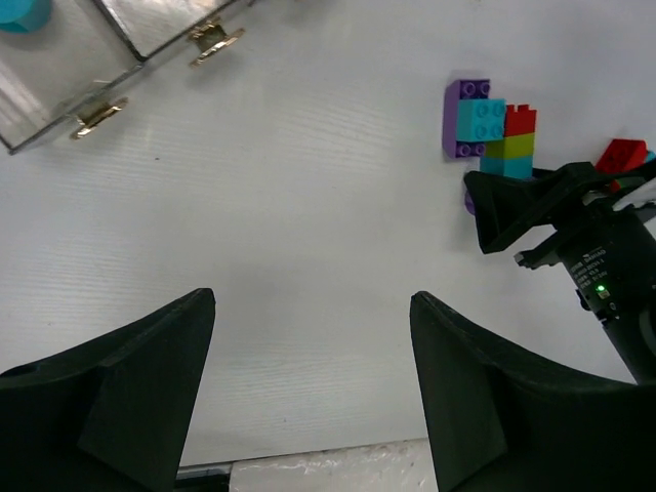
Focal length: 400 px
(1) Can you tell me which way the gripper should slide sideways to line up with the lime green lego seen at 520,146?
Solution: right
(2) Assuming the fingertips can cover 500 mm in a straight line, is the red lego seen at 523,118 close enough for them to reach? Yes or no?
Solution: yes
